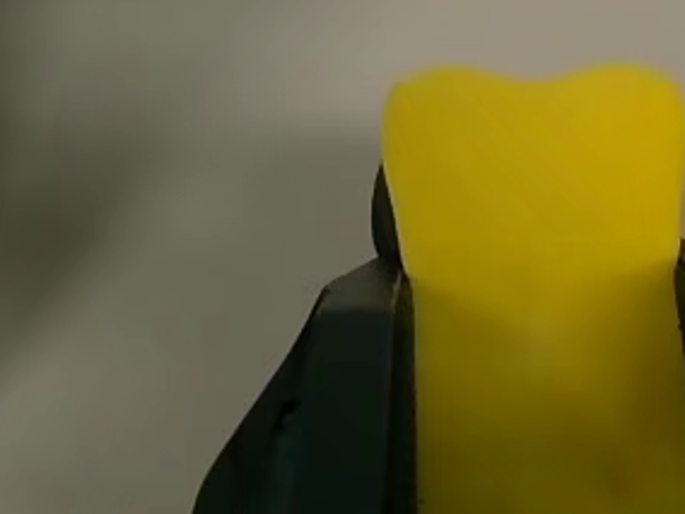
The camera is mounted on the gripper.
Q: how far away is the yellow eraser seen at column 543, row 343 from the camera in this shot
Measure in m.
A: 0.086 m
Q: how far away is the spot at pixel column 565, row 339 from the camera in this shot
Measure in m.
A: 0.086 m
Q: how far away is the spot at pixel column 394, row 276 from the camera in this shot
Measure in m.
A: 0.088 m
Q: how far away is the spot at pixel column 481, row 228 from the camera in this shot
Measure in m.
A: 0.090 m
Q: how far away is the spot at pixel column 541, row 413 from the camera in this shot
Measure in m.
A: 0.084 m
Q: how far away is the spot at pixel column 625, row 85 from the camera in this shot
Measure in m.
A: 0.098 m
